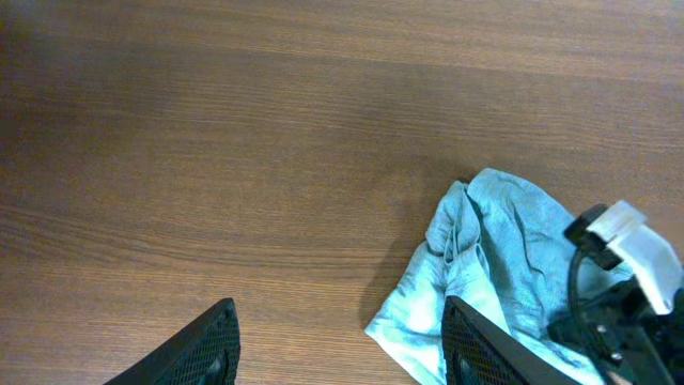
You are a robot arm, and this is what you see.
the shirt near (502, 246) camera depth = 37 cm
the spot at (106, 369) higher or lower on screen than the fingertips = lower
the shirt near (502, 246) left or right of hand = right
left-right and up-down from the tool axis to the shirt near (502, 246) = 17 cm to the right, then 14 cm down
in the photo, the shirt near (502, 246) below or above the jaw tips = above
